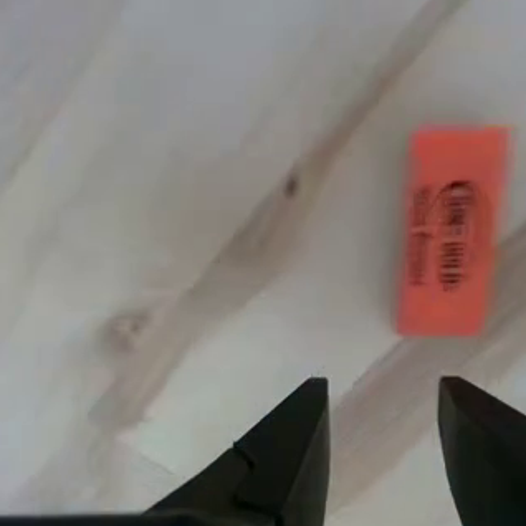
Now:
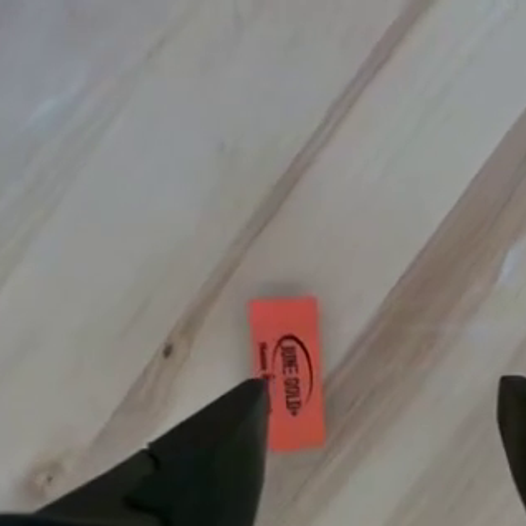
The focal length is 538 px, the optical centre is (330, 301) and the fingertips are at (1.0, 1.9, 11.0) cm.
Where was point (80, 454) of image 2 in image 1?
[171, 305]
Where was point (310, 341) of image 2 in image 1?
[488, 190]
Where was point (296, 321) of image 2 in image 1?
[474, 163]
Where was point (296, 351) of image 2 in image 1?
[466, 203]
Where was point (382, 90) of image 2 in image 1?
out of view
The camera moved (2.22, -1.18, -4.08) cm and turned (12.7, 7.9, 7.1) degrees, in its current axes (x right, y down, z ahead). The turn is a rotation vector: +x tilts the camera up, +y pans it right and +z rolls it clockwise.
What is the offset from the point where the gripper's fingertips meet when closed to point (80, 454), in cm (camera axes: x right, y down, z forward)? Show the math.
Same point in image 1: (171, 305)
Lens distortion: small, but the shift is too small to rely on once the turn is undone
Estimated depth ≈ 16.3 cm
Right of the camera = (x - centre x) · depth / focal length = (80 - 330) · 16.3 / 538 = -7.6 cm
Down from the camera = (y - centre y) · depth / focal length = (454 - 301) · 16.3 / 538 = 4.6 cm
Offset = (right, down, depth) - fingertips = (-7.6, 4.6, 16.3) - (1.0, 1.9, 11.0) = (-8.6, 2.7, 5.3) cm
Would the fingertips close on that exact spot? no
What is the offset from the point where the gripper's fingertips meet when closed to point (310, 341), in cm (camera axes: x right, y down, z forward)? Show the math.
Same point in image 1: (488, 190)
Lens distortion: small
Corrected for the turn = (488, 190) rotated by (-12.7, -7.9, -7.1) degrees = (400, 299)
Parallax in x = 400 - 310 = 90 px
Pixels from centre = 400 - 330 = 70 px
Depth = (focal length · move right - pixels from centre · move ahead) / parallax = (538 · 2.22 - 70 · (-4.08)) / 90 = (1194.36 - (-285.6)) / 90 = 1479.96 / 90 = 16.4 cm
Right of the camera = (x - centre x) · depth / focal length = (310 - 330) · 16.4 / 538 = -0.6 cm
Down from the camera = (y - centre y) · depth / focal length = (341 - 301) · 16.4 / 538 = 1.2 cm
Offset = (right, down, depth) - fingertips = (-0.6, 1.2, 16.4) - (1.0, 1.9, 11.0) = (-1.6, -0.7, 5.4) cm
Would the fingertips close on that exact spot? no
